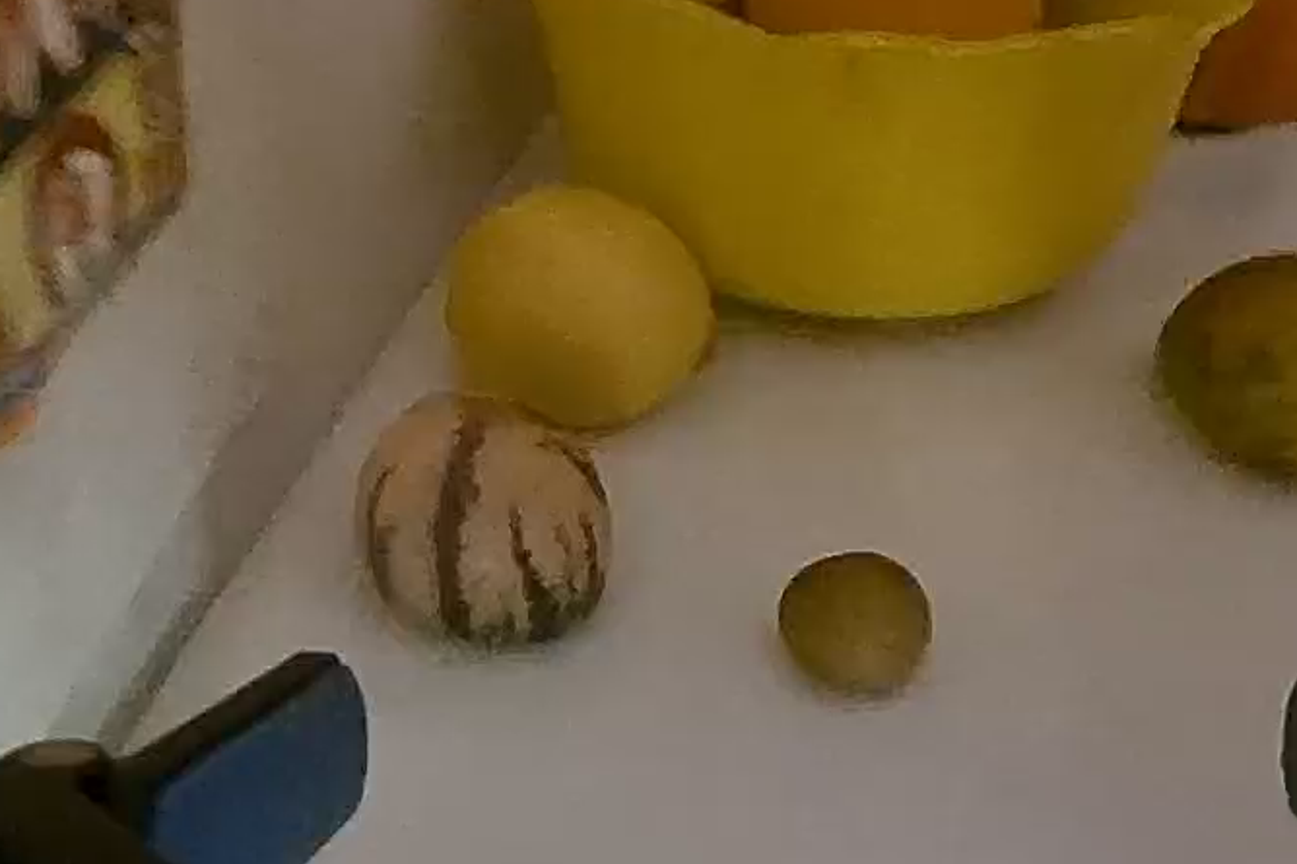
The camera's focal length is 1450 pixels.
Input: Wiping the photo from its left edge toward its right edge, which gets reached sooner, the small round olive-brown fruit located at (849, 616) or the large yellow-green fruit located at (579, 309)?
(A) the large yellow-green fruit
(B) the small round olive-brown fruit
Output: A
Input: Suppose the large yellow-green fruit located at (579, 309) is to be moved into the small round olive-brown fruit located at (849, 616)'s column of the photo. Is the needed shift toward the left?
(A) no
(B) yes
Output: A
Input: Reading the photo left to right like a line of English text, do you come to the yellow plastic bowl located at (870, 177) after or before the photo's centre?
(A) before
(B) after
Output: B
